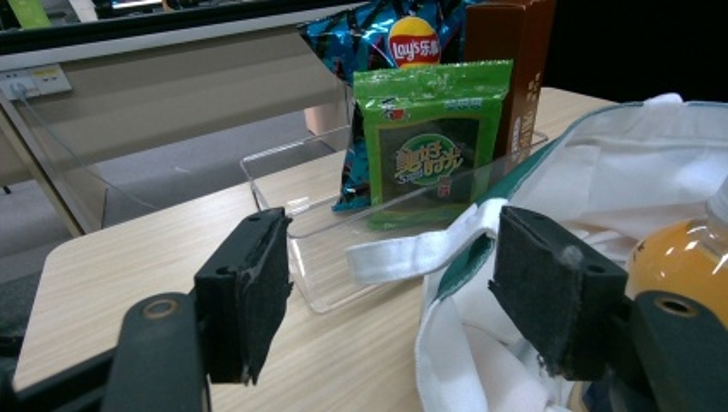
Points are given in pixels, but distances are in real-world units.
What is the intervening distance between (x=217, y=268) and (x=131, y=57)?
1.523m

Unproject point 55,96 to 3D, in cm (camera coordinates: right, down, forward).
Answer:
(-101.8, -36.2, 122.1)

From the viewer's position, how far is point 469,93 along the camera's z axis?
279 millimetres

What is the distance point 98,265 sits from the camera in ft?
1.230

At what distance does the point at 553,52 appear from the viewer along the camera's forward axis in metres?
1.294

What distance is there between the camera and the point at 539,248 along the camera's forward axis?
8.2 cm

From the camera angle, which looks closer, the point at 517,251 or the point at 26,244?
the point at 517,251

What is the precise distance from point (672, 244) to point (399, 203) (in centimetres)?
17.0

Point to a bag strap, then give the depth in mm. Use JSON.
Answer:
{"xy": [412, 253], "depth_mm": 204}

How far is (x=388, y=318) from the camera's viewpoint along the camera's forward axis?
0.294 metres

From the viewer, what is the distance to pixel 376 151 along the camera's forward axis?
0.311 m

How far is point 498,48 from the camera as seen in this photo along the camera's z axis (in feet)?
0.937

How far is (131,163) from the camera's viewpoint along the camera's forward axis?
2095mm

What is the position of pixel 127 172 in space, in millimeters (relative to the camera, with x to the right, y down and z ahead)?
(-1287, -186, 2021)

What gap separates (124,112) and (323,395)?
145.5 cm

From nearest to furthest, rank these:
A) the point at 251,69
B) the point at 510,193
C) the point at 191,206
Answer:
the point at 510,193, the point at 191,206, the point at 251,69

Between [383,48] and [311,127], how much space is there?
201.2cm

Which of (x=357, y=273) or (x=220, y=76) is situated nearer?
(x=357, y=273)
